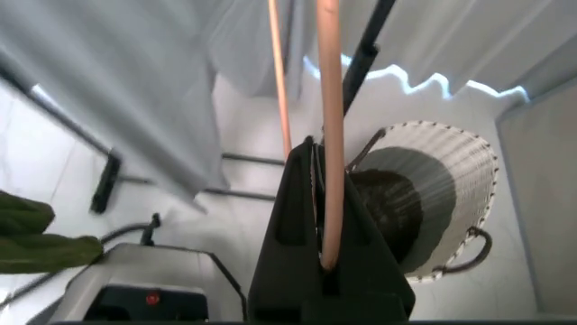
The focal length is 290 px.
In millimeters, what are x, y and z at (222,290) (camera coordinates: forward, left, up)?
(711, 157, -317)

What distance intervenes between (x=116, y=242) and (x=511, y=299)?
1389mm

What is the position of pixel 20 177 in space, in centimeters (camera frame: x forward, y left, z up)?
(102.0, 94.3, -5.9)

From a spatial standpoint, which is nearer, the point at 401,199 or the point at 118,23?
the point at 118,23

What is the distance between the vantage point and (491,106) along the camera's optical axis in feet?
4.294

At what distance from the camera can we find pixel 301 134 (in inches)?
46.35

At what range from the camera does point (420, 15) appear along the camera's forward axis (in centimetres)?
102.6

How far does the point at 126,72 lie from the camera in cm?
37.9

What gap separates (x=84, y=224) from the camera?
38.86 inches

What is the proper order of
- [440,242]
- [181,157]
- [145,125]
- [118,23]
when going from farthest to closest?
1. [440,242]
2. [181,157]
3. [145,125]
4. [118,23]

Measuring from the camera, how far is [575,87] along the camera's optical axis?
1.012 metres

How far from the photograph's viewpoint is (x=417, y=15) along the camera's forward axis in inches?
40.46

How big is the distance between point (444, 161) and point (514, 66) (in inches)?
27.61

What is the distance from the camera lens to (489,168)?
2.382 feet

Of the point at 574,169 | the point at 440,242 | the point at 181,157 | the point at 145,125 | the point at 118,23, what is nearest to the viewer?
the point at 118,23

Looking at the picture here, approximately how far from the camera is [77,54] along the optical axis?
31.4 centimetres

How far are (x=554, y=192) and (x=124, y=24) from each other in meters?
1.352

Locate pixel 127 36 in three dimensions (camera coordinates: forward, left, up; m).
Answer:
(0.359, 0.197, 0.154)

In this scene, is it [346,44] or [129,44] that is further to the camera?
[346,44]

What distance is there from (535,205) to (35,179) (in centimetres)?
182.5

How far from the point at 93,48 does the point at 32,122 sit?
1074 millimetres

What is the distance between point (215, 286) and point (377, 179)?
2.068 feet
